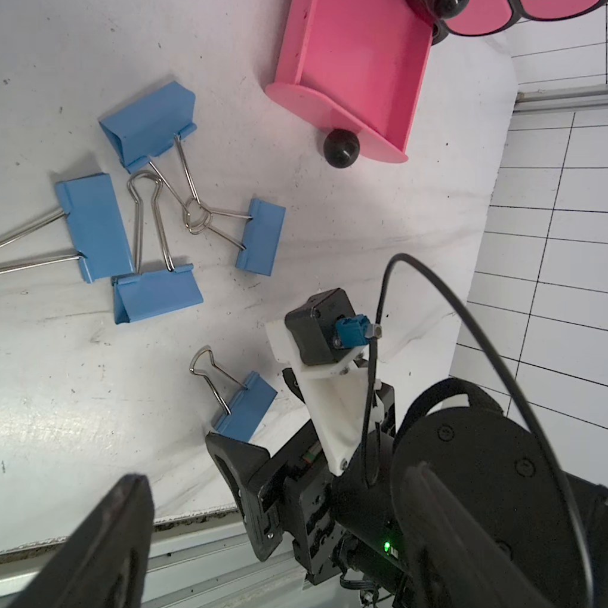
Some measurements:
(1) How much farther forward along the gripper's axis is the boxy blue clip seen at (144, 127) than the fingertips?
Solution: Estimated 16.4 cm.
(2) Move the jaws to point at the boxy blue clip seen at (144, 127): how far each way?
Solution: Adjust 6.4 cm to the left and 4.9 cm up.
